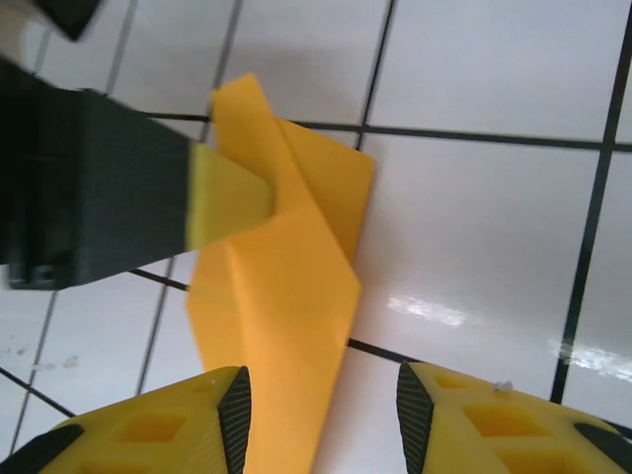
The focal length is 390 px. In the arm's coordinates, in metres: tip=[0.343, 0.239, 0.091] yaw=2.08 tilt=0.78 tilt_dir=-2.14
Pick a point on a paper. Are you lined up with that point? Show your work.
Paper: pixel (287, 286)
Spot straight below the gripper: (405, 356)
Error right in the image ≈ -0.040 m
Error up in the image ≈ 0.029 m
Image right, in the arm's axes = (cos(yaw), sin(yaw)) = (cos(2.08), sin(2.08)) = (-0.487, 0.873)
Image up, in the arm's axes = (-sin(yaw), cos(yaw)) = (-0.873, -0.487)
Move = error right * image right + error up * image up = -0.040 * (-0.487, 0.873) + 0.029 * (-0.873, -0.487) = (-0.006, -0.049) m
Target = tip + move = (0.343, 0.239) + (-0.006, -0.049) = (0.337, 0.190) m
Length of the move = sqrt((-0.006)^2 + (-0.049)^2) = 0.049 m
Lined up (within 0.02 m)? 0.049 >= 0.02, so no
